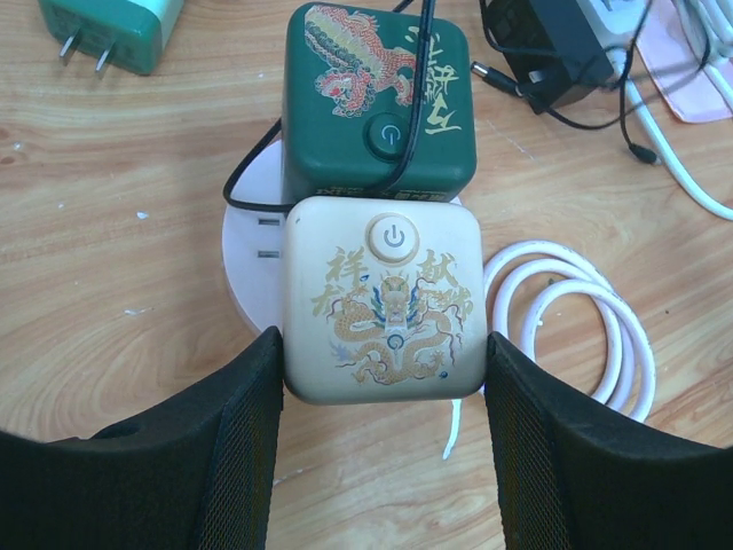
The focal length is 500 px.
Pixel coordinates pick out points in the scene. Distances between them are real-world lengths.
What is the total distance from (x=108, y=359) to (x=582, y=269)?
0.235 m

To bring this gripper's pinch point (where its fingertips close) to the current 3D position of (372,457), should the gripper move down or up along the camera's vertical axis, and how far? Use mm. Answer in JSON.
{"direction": "down", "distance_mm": 58}

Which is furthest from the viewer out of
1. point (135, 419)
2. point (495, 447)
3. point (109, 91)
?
point (109, 91)

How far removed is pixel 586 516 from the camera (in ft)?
0.213

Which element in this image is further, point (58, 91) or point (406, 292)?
point (58, 91)

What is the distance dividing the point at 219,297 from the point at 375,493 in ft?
0.341

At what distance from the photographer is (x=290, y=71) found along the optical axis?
0.143 meters

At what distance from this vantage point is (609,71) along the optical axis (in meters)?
0.281

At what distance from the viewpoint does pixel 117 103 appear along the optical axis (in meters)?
0.214

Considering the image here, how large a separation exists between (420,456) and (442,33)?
0.168 metres

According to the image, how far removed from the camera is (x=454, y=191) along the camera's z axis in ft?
0.489

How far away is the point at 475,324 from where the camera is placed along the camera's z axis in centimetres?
13.6

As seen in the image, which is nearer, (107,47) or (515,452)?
(515,452)

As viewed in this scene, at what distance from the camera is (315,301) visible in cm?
12.8

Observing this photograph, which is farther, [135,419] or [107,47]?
[107,47]

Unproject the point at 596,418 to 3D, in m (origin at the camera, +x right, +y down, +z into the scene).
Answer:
(0.039, 0.025, 0.082)

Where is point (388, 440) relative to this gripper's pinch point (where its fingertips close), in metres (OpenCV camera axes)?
(0.002, 0.052, 0.064)

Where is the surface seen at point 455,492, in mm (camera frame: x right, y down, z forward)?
(40, 97, 216)

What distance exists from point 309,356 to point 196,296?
9.6cm

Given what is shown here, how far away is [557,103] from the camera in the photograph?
288 millimetres

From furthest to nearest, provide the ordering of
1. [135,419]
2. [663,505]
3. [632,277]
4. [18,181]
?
[632,277] → [18,181] → [135,419] → [663,505]

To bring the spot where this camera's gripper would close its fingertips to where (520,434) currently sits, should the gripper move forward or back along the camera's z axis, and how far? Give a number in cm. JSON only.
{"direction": "back", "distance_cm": 5.0}

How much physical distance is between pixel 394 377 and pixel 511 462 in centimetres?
3.6

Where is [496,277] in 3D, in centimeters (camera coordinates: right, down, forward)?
(6.8, 0.2, 25.5)

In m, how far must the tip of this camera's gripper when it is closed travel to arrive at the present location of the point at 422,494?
0.099

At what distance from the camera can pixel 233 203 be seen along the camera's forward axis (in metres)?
0.205

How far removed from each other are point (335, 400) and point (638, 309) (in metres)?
0.229
